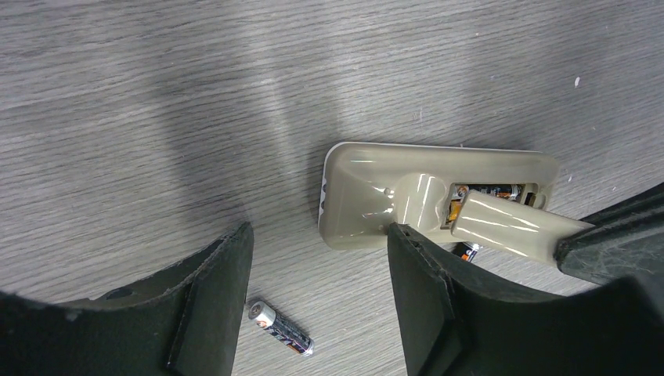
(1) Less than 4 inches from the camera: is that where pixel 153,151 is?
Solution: No.
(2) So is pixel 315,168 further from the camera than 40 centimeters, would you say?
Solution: No.
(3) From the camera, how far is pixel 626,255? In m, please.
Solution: Approximately 0.130 meters.
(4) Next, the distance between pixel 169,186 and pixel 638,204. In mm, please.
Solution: Approximately 190 millimeters.
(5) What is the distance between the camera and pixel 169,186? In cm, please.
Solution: Approximately 13.4 centimeters.
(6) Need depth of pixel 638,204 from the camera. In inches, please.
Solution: Approximately 5.4 inches.
